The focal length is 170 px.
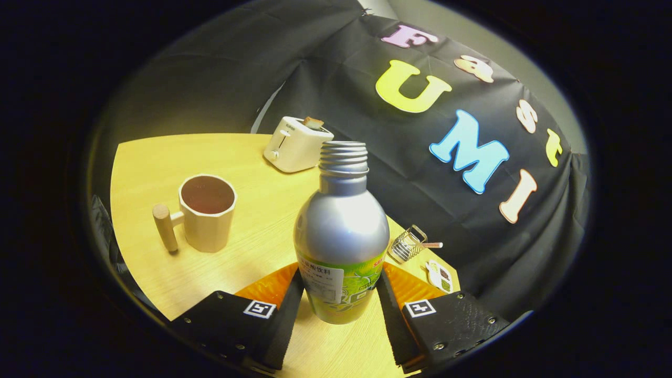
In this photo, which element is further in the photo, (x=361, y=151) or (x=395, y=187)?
(x=395, y=187)

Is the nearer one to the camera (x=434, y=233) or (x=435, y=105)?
(x=435, y=105)

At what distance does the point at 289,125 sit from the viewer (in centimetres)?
46.0

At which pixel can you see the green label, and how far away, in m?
(358, 283), 0.099 m

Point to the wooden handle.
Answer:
[166, 229]

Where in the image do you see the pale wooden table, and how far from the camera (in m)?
[252,231], 0.308 m

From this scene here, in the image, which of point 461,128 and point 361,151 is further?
point 461,128

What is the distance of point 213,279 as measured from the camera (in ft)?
0.601

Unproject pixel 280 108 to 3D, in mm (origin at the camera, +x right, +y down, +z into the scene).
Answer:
(-357, -590, 853)

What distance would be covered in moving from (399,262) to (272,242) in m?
0.363

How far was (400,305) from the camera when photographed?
77 mm

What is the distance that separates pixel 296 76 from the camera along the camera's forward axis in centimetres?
76.9

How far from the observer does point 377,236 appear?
0.303ft

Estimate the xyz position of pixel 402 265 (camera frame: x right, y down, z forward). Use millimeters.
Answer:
(186, 241, 456)

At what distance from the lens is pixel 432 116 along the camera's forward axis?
587 mm

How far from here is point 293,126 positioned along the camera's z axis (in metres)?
0.460

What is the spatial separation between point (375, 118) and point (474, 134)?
46.4cm

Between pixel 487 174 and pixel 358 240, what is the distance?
0.792 meters

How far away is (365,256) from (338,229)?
0.024 m

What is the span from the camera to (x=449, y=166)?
2.005 ft
